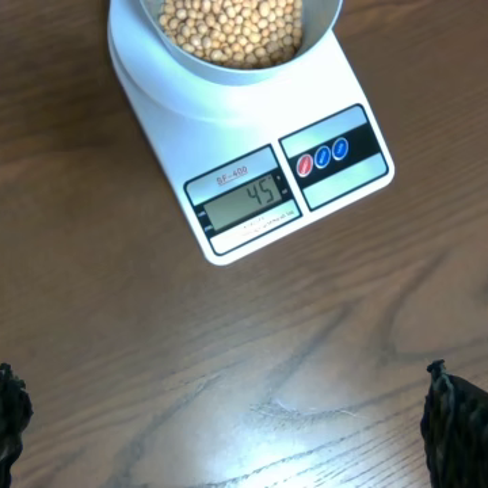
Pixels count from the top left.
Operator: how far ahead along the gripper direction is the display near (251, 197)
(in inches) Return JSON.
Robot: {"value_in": 8.5}
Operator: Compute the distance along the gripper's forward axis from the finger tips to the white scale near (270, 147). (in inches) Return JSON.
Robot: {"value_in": 9.1}
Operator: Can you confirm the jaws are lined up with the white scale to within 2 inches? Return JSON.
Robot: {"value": true}
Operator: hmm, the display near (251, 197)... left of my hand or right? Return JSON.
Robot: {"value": "right"}
